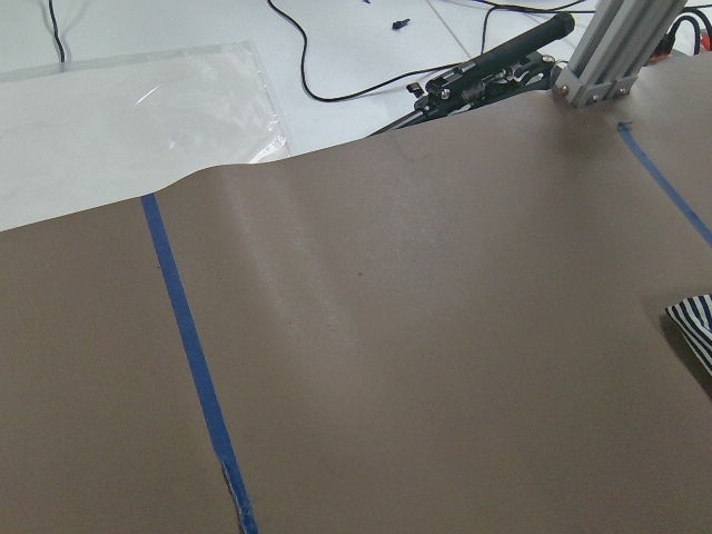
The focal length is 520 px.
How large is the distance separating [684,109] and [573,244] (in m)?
0.213

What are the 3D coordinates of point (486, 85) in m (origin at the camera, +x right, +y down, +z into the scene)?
(0.143, -0.203, 0.567)

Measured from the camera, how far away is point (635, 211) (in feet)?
1.364

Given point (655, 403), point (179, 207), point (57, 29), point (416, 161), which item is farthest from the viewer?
point (57, 29)

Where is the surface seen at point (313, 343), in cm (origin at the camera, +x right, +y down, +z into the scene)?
(-2.8, 4.8, 33.6)

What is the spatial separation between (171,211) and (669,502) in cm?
37.4

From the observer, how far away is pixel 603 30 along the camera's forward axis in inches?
16.08

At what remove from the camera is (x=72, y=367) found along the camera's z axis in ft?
1.031

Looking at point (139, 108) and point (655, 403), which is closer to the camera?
point (655, 403)

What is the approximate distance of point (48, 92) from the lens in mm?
555

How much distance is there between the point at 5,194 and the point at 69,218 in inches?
7.20

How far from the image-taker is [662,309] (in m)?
0.373

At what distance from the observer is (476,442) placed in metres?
0.315

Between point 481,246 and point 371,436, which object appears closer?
point 371,436

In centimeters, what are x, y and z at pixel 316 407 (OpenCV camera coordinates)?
(-2.4, 8.4, 31.6)

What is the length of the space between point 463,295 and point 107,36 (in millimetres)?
531

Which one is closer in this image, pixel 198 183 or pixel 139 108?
pixel 198 183

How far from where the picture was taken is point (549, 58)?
24.63 inches

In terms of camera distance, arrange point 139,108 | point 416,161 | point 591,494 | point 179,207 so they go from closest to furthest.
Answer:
point 591,494 → point 179,207 → point 416,161 → point 139,108

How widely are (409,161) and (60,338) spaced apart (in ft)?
0.917

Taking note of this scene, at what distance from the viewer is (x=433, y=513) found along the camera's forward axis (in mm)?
293

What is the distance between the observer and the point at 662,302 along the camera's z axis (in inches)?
14.80

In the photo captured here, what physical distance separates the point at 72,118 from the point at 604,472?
577 millimetres
